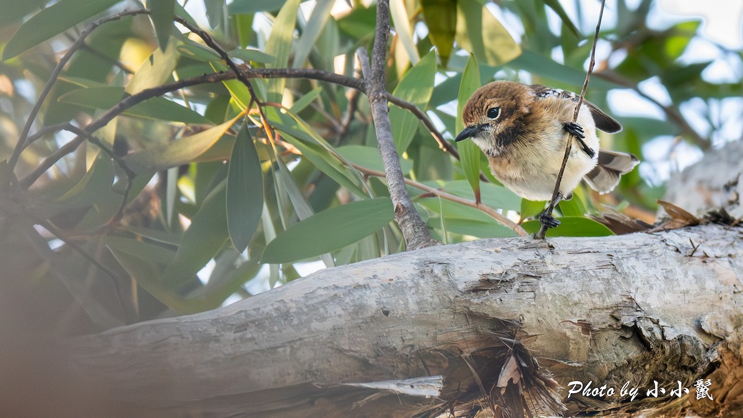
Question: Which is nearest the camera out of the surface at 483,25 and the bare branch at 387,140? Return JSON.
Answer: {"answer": "bare branch at 387,140"}

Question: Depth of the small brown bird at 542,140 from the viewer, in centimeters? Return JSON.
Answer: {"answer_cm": 36.0}

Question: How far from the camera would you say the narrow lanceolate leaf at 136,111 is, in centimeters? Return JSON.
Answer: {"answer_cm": 36.0}

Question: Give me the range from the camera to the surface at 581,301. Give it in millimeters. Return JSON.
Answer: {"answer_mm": 292}

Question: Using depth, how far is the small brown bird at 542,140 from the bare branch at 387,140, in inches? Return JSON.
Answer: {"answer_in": 3.3}

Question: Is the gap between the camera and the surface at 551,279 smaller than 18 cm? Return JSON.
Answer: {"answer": false}

